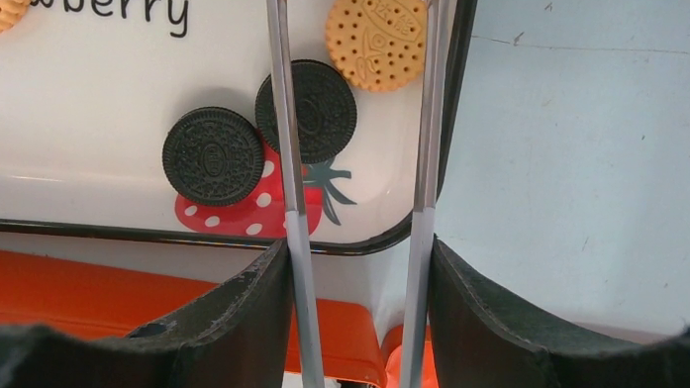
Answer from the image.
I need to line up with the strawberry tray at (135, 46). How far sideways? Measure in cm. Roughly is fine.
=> left by 10 cm
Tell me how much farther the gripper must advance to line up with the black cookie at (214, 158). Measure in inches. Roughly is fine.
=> 2 in
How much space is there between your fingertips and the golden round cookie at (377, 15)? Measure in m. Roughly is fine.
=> 0.10 m
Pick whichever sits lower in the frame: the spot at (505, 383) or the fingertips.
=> the spot at (505, 383)
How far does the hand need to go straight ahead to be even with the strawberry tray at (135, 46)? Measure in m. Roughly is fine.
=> 0.09 m
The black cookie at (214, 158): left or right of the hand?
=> left
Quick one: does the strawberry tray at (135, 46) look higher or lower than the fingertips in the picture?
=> higher
